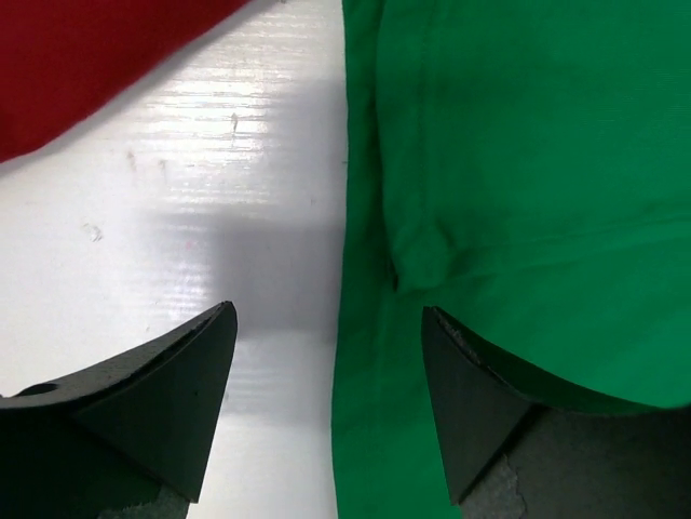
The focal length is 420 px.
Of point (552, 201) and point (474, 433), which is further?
point (552, 201)

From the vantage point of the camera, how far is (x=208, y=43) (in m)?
0.14

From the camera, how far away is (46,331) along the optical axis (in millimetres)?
163

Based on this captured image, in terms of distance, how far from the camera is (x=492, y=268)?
6.66 inches

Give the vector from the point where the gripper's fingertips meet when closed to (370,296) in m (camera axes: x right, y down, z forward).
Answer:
(0.017, -0.004, 0.019)

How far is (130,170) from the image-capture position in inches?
5.86

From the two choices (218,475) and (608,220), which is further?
(218,475)

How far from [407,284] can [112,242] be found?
11.2 cm

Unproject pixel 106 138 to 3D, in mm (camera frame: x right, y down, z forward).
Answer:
(-82, -43, 145)

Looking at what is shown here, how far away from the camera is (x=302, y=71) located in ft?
0.47

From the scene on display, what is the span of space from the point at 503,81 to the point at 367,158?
5.5cm

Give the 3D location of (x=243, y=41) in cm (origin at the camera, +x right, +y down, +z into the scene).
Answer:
(-3.4, -7.4, 14.0)

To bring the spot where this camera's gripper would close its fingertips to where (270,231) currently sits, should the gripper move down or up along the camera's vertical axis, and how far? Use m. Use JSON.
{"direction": "up", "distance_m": 0.029}

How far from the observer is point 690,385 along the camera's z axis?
19.5cm

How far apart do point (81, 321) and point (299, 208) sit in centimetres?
9.6

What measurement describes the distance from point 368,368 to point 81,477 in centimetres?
12.4

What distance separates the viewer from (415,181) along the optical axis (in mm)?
156

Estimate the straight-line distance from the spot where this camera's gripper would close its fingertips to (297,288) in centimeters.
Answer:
2.2

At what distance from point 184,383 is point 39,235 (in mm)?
96

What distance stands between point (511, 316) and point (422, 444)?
0.07m

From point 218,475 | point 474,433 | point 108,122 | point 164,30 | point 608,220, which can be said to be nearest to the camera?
point 474,433

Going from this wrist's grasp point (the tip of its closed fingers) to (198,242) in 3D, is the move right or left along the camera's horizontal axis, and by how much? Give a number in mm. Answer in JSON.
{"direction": "left", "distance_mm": 49}

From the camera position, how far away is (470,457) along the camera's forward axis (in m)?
0.10

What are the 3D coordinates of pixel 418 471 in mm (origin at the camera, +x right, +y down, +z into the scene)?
(35, 98, 196)

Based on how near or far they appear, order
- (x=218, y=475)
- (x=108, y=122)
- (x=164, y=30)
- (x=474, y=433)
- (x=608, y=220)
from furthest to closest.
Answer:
(x=218, y=475) > (x=608, y=220) > (x=108, y=122) > (x=164, y=30) > (x=474, y=433)

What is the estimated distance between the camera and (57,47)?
0.12 meters
